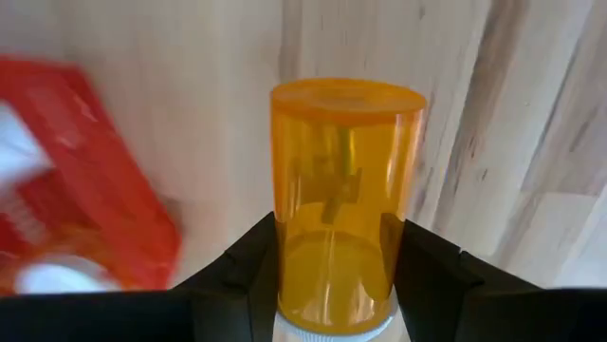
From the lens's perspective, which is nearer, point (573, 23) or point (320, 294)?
point (320, 294)

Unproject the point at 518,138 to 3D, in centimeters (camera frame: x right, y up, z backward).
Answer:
(11.4, 1.8, -16.7)

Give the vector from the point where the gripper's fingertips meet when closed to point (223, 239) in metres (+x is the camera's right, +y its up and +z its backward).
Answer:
(-0.070, -0.029, -0.105)

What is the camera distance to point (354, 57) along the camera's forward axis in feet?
0.516

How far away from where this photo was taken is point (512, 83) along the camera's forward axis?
0.156 metres

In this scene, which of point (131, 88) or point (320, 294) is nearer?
point (320, 294)

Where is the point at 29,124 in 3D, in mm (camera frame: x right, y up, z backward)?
(-118, 20, -129)

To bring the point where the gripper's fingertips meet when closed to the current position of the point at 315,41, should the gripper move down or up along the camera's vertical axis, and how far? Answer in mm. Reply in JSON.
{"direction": "up", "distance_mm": 84}

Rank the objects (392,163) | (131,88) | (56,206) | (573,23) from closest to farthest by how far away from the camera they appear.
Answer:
(392,163)
(573,23)
(131,88)
(56,206)

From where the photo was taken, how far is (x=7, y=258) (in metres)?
0.188

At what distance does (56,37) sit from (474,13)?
0.710 ft

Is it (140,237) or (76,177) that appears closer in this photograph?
(76,177)

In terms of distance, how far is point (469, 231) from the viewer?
0.635 ft

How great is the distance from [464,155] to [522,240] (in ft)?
0.241

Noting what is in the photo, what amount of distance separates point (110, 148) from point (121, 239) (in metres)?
0.052

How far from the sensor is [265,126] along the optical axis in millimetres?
177

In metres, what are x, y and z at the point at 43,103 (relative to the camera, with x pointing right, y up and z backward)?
(-0.121, 0.031, -0.140)

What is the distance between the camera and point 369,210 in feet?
0.258

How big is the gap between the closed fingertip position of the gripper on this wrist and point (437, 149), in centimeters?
9.5

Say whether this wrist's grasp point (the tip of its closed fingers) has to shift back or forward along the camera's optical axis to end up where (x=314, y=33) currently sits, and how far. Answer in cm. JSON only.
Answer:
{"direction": "forward", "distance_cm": 4.5}

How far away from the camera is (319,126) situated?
7.2 cm

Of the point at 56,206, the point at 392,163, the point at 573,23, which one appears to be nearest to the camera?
the point at 392,163

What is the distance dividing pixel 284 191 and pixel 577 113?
16.9 cm

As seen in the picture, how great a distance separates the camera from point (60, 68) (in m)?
0.158

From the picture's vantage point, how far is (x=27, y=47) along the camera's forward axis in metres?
0.169

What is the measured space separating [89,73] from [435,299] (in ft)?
0.664
